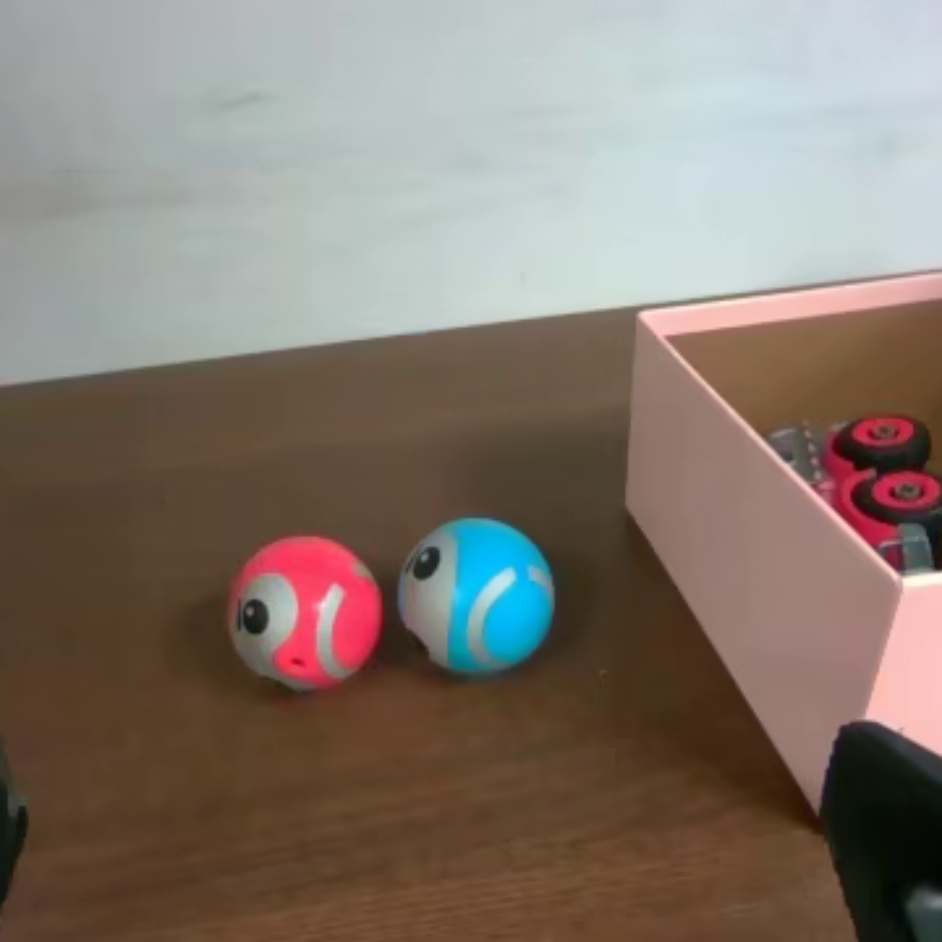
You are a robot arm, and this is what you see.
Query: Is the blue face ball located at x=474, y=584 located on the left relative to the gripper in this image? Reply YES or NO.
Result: NO.
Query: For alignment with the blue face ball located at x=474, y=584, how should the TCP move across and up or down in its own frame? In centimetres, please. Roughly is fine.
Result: Right by 2 cm and down by 10 cm.
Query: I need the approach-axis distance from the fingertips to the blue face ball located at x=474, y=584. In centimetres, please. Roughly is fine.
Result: 18 cm.
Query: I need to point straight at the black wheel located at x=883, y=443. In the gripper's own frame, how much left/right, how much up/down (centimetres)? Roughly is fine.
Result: Right by 18 cm and down by 6 cm.
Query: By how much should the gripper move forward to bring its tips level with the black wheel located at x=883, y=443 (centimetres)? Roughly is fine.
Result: 23 cm.
